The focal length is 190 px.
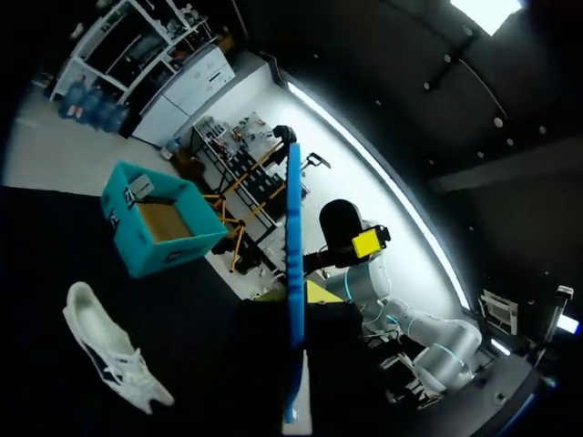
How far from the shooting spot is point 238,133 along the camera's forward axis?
3.272 metres

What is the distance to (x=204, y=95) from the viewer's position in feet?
8.186

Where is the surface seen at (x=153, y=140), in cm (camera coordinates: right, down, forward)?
(-236.2, -121.7, 236.0)

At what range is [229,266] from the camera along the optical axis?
2290 mm

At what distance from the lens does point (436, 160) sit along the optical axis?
8.615 feet

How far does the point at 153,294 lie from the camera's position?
36.4 cm

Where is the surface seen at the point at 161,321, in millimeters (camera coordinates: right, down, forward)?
(-327, 263, 326)

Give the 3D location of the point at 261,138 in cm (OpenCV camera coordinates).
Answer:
(-61.9, -136.8, 326.9)

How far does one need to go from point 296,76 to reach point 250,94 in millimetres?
977

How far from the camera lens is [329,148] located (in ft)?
10.522

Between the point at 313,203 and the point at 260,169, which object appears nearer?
the point at 260,169

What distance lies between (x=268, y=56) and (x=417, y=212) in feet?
12.940

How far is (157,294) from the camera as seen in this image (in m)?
0.376

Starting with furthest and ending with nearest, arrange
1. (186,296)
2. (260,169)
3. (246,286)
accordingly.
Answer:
(260,169), (246,286), (186,296)

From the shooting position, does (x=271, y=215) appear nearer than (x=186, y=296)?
No

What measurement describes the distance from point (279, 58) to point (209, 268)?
3994 mm

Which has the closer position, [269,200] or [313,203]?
[269,200]

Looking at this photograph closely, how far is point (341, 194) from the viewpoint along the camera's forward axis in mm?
3151

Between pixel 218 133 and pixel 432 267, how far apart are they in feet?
15.902

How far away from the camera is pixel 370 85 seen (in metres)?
2.588

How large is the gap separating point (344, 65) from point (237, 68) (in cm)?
198.1

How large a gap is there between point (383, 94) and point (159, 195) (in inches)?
134.17

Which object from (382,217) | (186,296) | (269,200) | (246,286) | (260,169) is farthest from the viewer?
(382,217)
